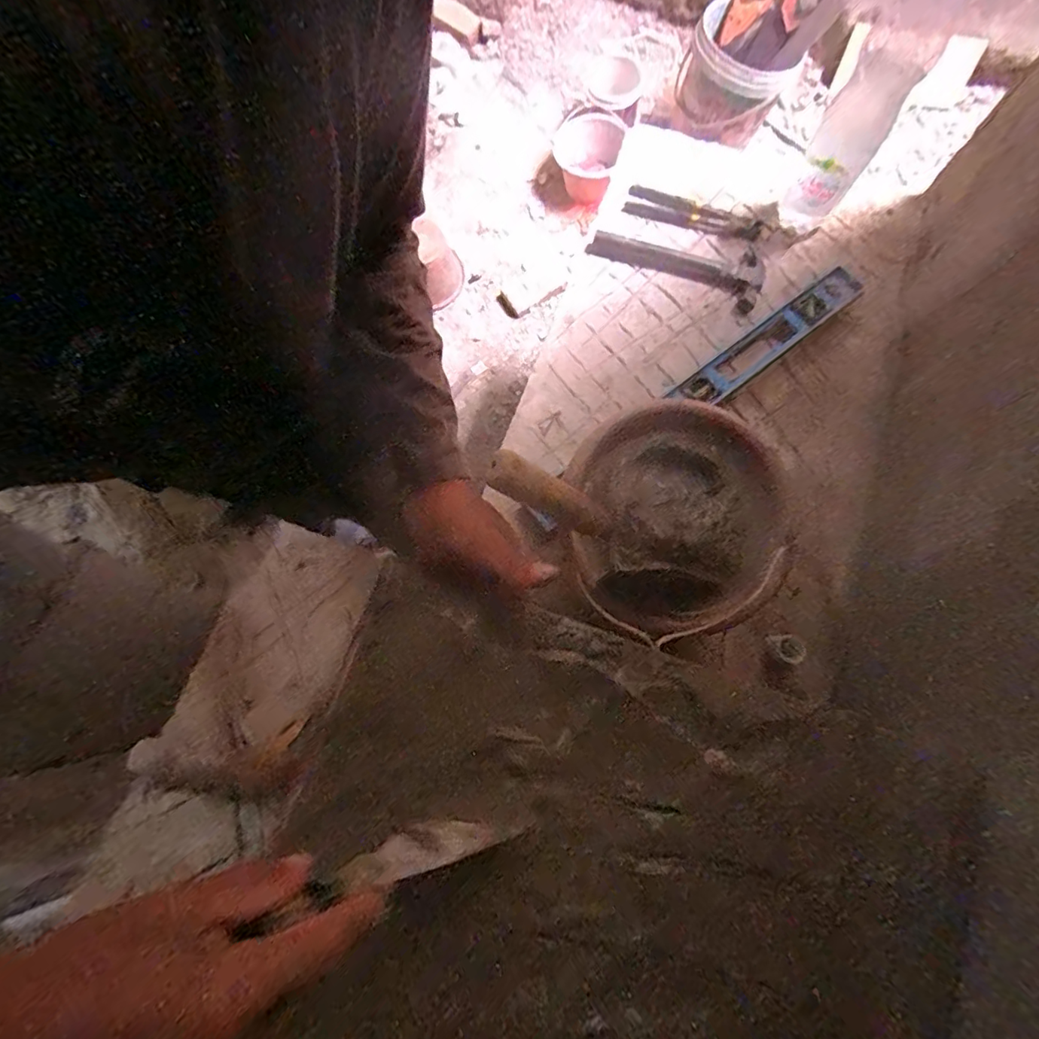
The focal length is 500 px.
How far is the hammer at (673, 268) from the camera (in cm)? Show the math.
Edge pixels: (589, 243), (757, 297)
Actual span parallel to the image plane ≈ 27.5 cm
Apparent span = √((757 − 589)² + (297 − 243)²) = 176 px
Distance = focal length × actual span / apparent span = 500 × 27.5 / 176 = 78.1 cm
